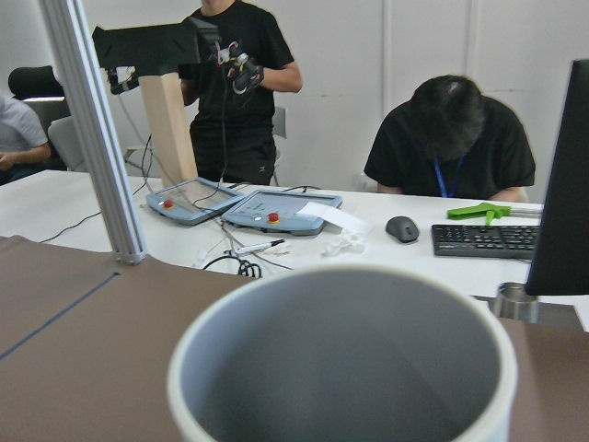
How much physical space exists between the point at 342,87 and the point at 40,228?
170.6cm

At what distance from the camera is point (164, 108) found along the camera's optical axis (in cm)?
139.5

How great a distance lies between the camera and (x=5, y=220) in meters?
1.366

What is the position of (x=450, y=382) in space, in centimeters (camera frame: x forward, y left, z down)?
(11.3, -4.1, 4.3)

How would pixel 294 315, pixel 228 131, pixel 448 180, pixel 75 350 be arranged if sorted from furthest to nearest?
pixel 228 131 > pixel 448 180 > pixel 75 350 > pixel 294 315

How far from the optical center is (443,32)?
216.2 centimetres

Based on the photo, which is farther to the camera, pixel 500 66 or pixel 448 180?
pixel 500 66

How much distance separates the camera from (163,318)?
667mm

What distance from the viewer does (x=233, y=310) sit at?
0.126 meters

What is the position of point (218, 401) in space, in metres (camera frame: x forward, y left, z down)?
(0.121, 0.022, 0.051)

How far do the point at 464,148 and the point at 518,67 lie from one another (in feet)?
4.042

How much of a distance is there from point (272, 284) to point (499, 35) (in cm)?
240.1

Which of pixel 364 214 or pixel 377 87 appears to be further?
pixel 377 87

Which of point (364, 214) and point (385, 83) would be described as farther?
point (385, 83)

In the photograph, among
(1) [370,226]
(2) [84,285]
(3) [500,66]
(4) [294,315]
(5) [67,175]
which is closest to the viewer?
(4) [294,315]

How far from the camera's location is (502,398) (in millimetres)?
84

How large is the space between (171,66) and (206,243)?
0.617 meters

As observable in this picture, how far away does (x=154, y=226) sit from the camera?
1223mm

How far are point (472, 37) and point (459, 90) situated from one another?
1.180 meters

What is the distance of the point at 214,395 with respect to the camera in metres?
0.119

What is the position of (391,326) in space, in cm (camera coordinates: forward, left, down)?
(13.7, -3.1, 3.4)

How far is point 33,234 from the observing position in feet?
4.105

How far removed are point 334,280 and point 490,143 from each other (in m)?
1.339
